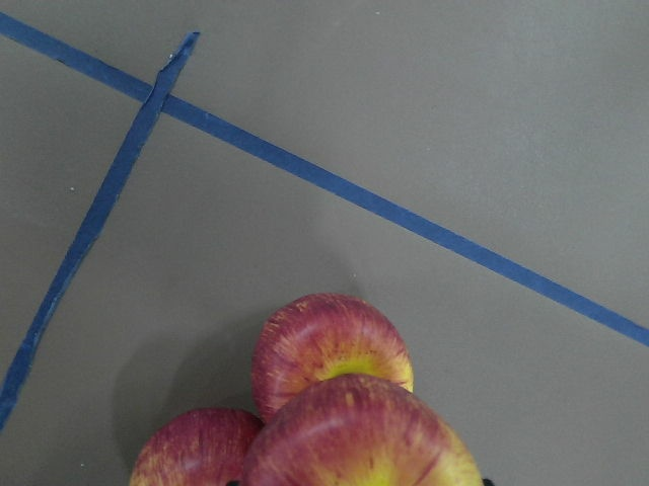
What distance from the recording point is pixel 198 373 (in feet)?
0.772

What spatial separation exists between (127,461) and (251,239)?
4.89 inches

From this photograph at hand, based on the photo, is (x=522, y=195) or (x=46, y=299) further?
(x=522, y=195)

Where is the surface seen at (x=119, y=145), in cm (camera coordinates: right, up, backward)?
(-10.1, 4.9, -23.3)

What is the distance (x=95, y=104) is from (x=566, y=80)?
25.8 centimetres

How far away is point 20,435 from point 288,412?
0.516 feet

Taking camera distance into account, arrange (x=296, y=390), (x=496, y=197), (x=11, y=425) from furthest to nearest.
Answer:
(x=496, y=197) → (x=11, y=425) → (x=296, y=390)

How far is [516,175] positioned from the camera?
10.51 inches

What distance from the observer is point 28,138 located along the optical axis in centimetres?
22.6

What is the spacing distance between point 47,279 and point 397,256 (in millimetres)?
175

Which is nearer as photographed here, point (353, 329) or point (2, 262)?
point (353, 329)

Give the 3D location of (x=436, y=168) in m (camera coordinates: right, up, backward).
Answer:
(0.062, 0.042, -0.259)

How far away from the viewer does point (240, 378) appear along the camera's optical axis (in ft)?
0.783

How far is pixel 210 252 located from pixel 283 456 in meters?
0.126

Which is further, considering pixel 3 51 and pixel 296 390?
pixel 3 51

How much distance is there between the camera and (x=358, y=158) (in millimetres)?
252

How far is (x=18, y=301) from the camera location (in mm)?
224

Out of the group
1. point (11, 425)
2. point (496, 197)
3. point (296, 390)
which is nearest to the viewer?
point (296, 390)

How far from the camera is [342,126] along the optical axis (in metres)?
0.251

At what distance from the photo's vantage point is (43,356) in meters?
0.224

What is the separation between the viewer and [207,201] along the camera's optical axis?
9.40 inches

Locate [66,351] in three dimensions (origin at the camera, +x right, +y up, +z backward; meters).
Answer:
(-0.124, -0.051, -0.226)

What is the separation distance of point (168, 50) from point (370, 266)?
0.152 meters
